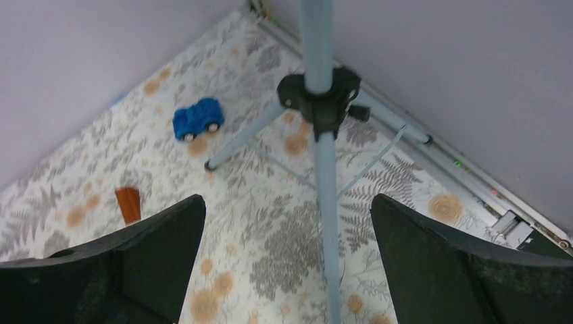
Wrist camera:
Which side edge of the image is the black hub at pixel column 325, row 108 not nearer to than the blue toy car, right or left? left
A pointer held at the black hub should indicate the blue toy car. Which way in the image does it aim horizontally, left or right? left
